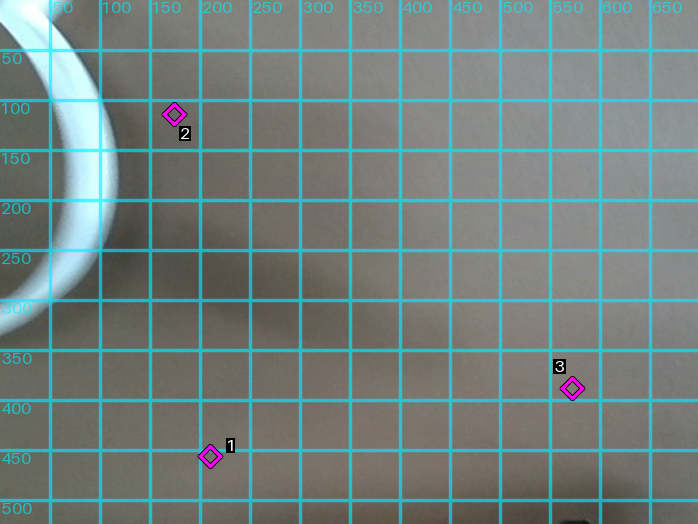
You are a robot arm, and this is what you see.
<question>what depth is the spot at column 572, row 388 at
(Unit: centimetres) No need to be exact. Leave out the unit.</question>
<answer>31</answer>
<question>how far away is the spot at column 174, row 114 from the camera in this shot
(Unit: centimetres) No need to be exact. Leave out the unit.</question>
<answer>28</answer>
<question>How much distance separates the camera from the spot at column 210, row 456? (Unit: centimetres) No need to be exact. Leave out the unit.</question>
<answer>32</answer>
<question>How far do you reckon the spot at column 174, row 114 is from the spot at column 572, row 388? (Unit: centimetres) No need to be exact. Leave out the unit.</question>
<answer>22</answer>
